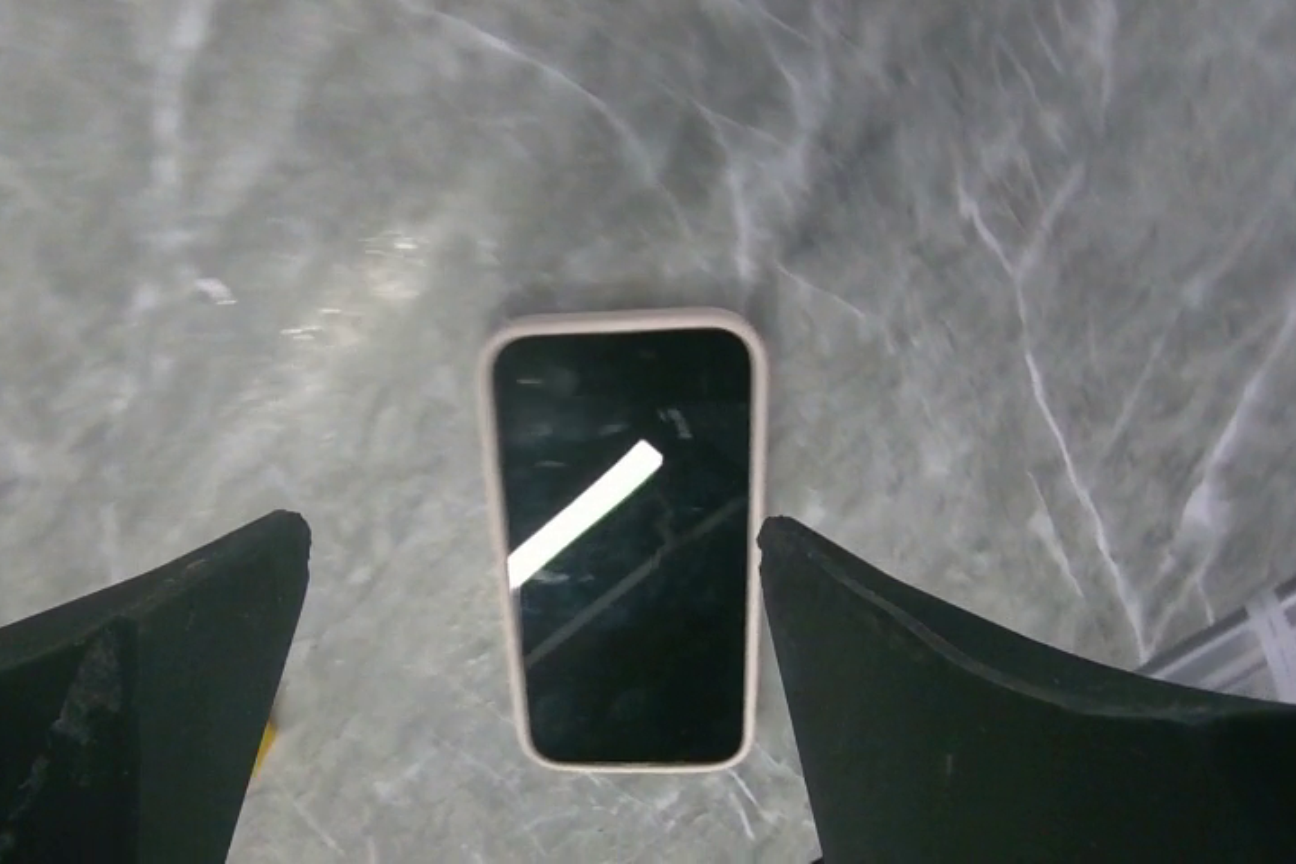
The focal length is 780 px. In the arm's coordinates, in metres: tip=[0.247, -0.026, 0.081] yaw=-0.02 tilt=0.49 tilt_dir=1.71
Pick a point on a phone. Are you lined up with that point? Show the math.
Phone: pixel (621, 391)
Where the gripper would land: (560, 405)
Offset right in the image ~ 0.016 m
Offset up in the image ~ 0.004 m
Image right, in the arm's axes = (cos(yaw), sin(yaw)) = (cos(-0.02), sin(-0.02)) = (1.000, -0.020)
Image up, in the arm's axes = (-sin(yaw), cos(yaw)) = (0.020, 1.000)
Move = offset right * image right + offset up * image up = 0.016 * (1.000, -0.020) + 0.004 * (0.020, 1.000) = (0.016, 0.004) m
New position = tip + move = (0.247, -0.026) + (0.016, 0.004) = (0.263, -0.022) m
Distance to move = sqrt(0.016**2 + 0.004**2) = 0.016 m
Lined up (within 0.02 m)? 0.016 < 0.02, so yes
